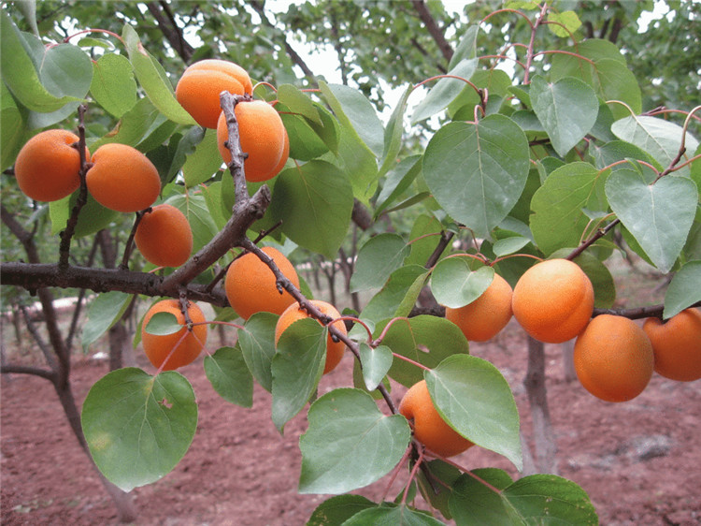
Operator: Let me know the depth of point 166,388.
Robot: About 0.385 meters
Operator: So how far away from us is point 353,154 in this picture?
Robot: About 0.462 meters
Operator: the depth at the yellow-orange fruit at 553,300?
Robot: About 0.380 meters
Operator: At what distance from the camera does the ripe apricot at 613,358 appear?
Robot: About 0.378 meters
Operator: camera to the cluster of apricots at 246,111 distance pls
Robot: About 0.365 meters
